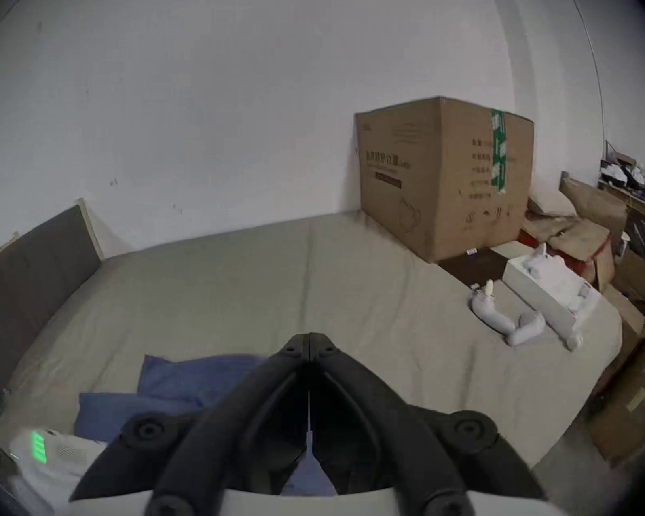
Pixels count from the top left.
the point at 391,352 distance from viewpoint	41 cm
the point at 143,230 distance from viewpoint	95 cm
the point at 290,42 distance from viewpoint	71 cm
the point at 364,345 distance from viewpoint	44 cm
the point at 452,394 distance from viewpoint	31 cm
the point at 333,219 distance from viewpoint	107 cm
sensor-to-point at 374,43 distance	78 cm
